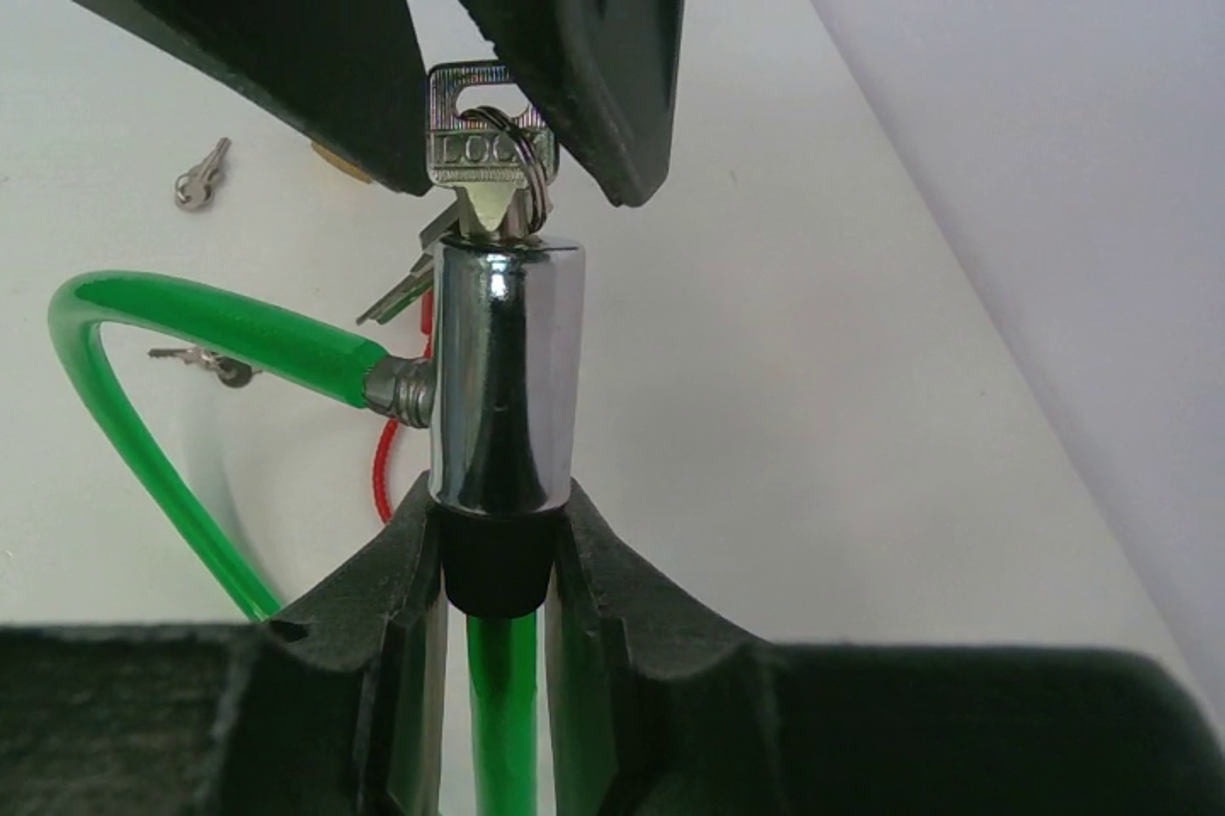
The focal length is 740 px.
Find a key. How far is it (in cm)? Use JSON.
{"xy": [475, 165], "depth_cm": 9.9}
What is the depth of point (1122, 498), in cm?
49.2
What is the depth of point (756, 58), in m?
0.554
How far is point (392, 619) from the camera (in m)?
0.079
